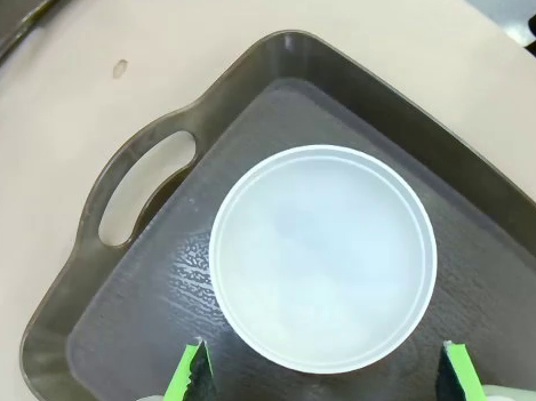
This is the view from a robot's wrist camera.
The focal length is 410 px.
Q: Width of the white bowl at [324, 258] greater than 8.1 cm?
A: yes
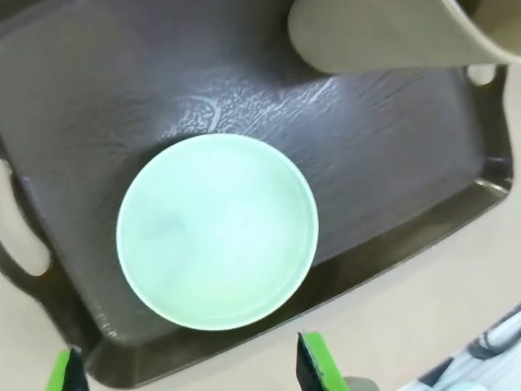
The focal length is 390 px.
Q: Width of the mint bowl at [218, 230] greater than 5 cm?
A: yes
